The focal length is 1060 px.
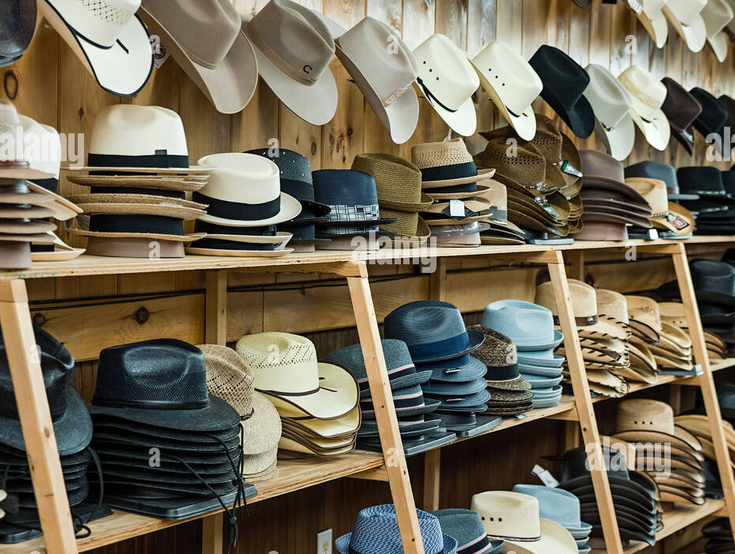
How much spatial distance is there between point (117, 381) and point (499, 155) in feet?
5.75

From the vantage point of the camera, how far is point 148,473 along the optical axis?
214 centimetres

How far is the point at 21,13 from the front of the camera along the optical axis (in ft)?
6.58

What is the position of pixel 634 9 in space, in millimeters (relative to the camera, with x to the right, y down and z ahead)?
(1047, -1050, 4147)

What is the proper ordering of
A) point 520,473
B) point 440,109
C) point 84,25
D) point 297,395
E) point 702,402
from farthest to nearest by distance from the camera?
point 702,402 > point 520,473 > point 440,109 > point 297,395 > point 84,25

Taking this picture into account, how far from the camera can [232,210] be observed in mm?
2381

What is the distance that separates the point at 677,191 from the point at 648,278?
1.48 ft

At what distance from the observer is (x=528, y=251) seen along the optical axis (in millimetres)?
3318

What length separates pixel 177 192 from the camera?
2298 millimetres

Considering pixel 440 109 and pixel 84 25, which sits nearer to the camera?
pixel 84 25

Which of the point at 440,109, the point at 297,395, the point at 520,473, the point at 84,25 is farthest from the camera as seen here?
the point at 520,473

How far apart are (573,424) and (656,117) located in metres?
1.33

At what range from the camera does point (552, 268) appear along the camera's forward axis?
136 inches

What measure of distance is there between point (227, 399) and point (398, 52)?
1.13 metres

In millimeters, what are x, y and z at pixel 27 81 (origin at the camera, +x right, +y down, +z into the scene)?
(-724, -416, 2283)

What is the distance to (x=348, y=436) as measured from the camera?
2.66 metres

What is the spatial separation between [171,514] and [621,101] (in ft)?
8.70

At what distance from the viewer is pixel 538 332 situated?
3.44 m

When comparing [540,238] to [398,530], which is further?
[540,238]

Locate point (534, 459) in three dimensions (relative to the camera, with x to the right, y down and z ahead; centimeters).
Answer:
(66, 72, 416)

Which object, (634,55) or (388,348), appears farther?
(634,55)

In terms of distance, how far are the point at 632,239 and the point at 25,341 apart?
2.75m

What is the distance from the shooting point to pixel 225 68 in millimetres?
2601
